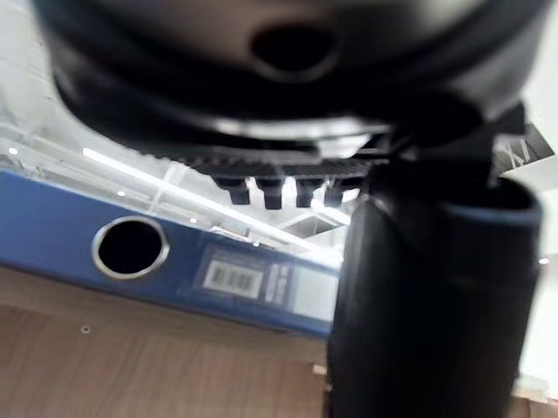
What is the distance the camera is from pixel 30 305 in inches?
7.85

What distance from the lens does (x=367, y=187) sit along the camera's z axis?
0.060 meters

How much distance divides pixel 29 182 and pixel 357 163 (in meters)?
0.121

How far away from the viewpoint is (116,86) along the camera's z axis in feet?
0.131

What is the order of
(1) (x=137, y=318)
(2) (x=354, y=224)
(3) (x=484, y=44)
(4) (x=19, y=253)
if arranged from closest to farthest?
(3) (x=484, y=44)
(2) (x=354, y=224)
(4) (x=19, y=253)
(1) (x=137, y=318)

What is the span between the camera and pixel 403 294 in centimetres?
5.0

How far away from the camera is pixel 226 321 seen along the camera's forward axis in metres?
0.105

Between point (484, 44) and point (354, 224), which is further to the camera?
point (354, 224)

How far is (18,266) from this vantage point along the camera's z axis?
0.089 meters

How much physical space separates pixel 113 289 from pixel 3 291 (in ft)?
0.376

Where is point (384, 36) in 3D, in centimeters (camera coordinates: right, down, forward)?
(1.5, -3.1, 4.3)

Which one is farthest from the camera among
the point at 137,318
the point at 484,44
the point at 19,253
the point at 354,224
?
the point at 137,318

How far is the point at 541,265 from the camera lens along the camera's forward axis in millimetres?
50

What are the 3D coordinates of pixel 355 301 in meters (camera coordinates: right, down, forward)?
(0.015, 0.018, 0.062)

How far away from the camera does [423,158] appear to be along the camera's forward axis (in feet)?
0.171

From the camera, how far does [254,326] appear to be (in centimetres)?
10.5

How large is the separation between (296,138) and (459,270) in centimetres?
4.0

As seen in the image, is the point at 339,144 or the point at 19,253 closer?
the point at 339,144

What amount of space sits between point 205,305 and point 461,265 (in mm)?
86

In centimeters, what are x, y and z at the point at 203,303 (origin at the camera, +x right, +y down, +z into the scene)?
(-3.3, 3.0, 9.9)

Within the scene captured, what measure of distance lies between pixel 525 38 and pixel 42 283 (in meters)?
0.162

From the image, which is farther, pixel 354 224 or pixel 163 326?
pixel 163 326
